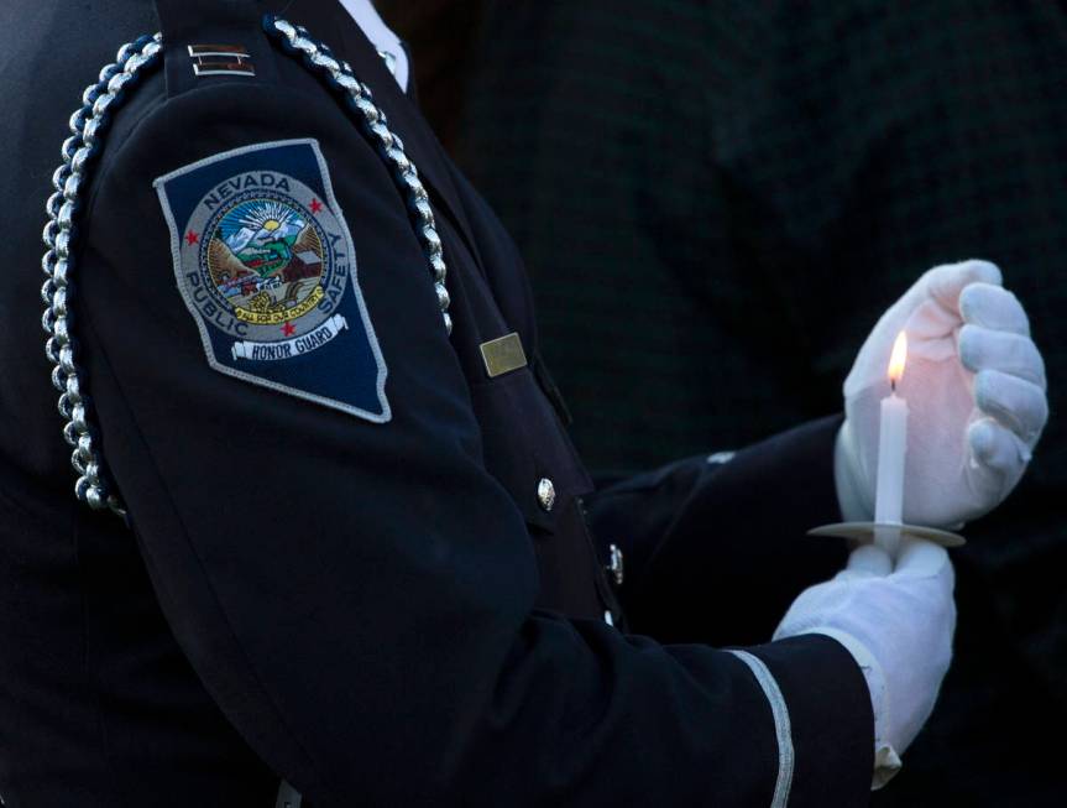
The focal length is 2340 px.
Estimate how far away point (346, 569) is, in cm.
85.1
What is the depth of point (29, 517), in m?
0.914
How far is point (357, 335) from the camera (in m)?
0.861
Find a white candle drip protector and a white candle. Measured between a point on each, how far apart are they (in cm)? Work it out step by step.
White candle drip protector: pixel (887, 532), depth ≈ 106.4 cm
White candle: pixel (892, 453), depth ≈ 105.1 cm
Offset in the image plane ≈ 3.6 cm
Depth offset = 106.4 - 105.1 = 1.3 cm
Total distance = √(offset in the image plane² + depth offset²) = √(3.6² + 1.3²) = 3.8 cm
